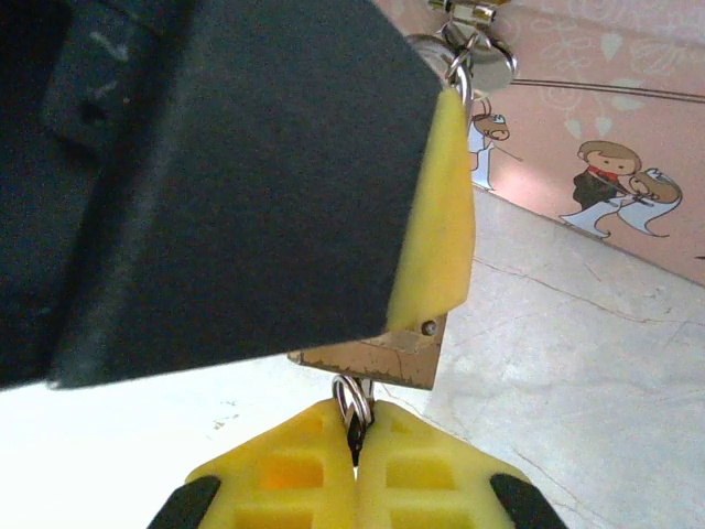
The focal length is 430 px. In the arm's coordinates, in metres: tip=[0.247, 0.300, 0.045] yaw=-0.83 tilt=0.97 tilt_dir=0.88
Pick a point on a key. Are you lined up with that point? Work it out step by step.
Key: at (353, 442)
Where the gripper would land if lowered vertically: (354, 429)
Gap right in the picture ~ 0.004 m
Gap up in the picture ~ -0.005 m
Picture right, in the arm's axes = (cos(yaw), sin(yaw)) = (cos(-0.83), sin(-0.83)) = (0.675, -0.738)
Picture up, in the arm's axes = (-sin(yaw), cos(yaw)) = (0.738, 0.675)
Move = gap right * picture right + gap up * picture up = 0.004 * (0.675, -0.738) + (-0.005) * (0.738, 0.675) = (-0.001, -0.006) m
Target = tip + move = (0.247, 0.300) + (-0.001, -0.006) = (0.246, 0.294) m
Distance to move = sqrt((-0.001)**2 + (-0.006)**2) = 0.006 m
Lined up (within 0.02 m)? 0.006 < 0.02, so yes
